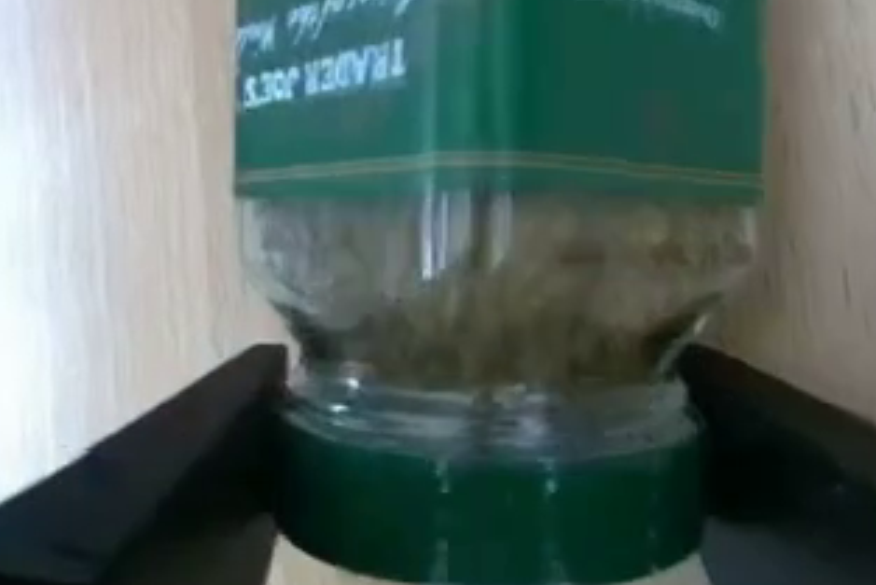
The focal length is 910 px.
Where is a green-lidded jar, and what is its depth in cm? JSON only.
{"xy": [502, 90], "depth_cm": 7.8}
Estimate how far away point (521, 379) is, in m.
0.084
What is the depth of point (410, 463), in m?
0.079
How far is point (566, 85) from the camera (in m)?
0.081
